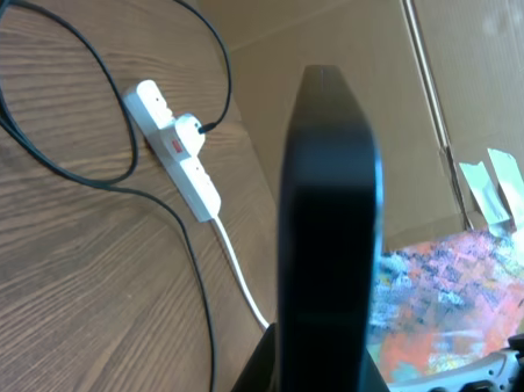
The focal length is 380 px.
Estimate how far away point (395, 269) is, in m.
1.009
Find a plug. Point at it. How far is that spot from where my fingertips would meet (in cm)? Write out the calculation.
Where the fingertips would meet: pixel (293, 342), depth ≈ 9.5 cm
Plug: pixel (176, 140), depth ≈ 47.2 cm
Ahead = object depth - fingertip depth = 47.2 - 9.5 = 37.7 cm
Right of the fingertips ≈ -15.1 cm
Down from the fingertips ≈ -11.9 cm
Straight-line distance = √(ahead² + right² + down²) = √(37.7² + (-15.1)² + (-11.9)²) = 42.3 cm
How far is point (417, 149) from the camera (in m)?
0.909
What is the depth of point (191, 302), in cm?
47.5
